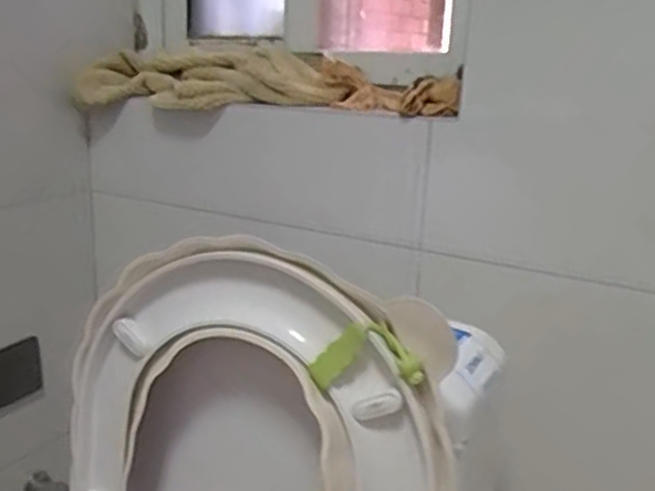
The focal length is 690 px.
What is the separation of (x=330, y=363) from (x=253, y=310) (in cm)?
12.9

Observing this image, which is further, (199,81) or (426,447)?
(199,81)

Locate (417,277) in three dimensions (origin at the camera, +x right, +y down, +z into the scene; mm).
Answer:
(111, 39, 857)

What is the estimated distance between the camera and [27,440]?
45.32 inches

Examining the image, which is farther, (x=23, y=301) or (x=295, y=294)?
(x=23, y=301)

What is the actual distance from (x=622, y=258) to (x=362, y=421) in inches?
18.69

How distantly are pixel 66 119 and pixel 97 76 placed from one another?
0.320ft

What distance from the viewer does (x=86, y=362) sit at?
0.66 meters

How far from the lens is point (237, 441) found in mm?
654

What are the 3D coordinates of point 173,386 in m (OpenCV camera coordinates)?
(-0.141, 0.129, 0.619)

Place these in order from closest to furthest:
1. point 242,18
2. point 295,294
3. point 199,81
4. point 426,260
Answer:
point 295,294 → point 426,260 → point 199,81 → point 242,18

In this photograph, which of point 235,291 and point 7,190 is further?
point 7,190

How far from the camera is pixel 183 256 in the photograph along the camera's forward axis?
0.59 m

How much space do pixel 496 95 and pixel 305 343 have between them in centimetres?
35.8

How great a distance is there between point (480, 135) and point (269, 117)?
0.31 m

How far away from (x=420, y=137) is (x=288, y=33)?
1.060 feet

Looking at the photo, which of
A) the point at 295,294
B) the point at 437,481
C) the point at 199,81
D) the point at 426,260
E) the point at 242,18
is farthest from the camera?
the point at 242,18

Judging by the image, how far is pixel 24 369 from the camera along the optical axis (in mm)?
1088

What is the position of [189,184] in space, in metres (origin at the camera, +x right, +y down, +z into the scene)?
(-0.217, -0.097, 1.069)

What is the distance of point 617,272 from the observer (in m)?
0.86

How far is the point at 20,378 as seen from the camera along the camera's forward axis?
1.08 meters

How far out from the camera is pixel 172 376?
24.14 inches

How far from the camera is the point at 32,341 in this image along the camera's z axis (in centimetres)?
109.7
